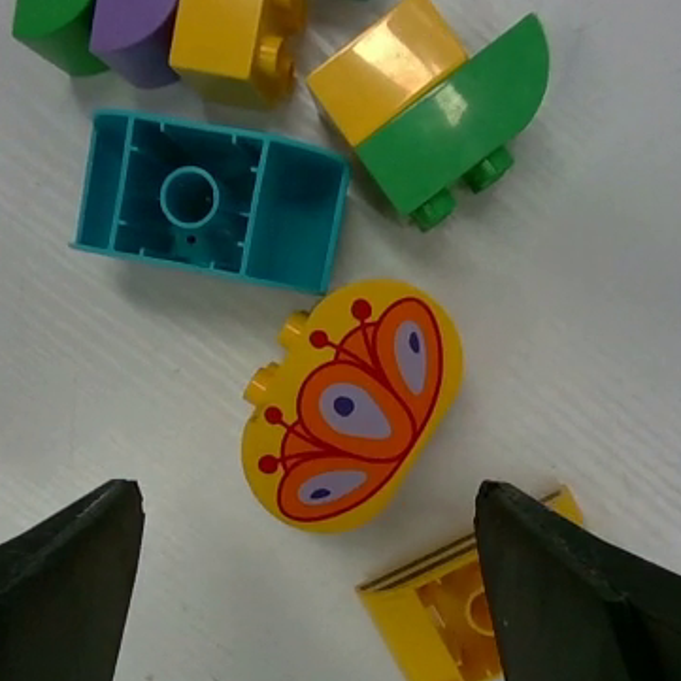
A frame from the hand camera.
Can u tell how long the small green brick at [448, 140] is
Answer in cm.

4.3 cm

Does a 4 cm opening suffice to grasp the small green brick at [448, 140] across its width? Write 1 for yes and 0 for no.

1

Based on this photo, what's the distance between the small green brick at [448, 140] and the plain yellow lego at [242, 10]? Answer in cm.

5.4 cm

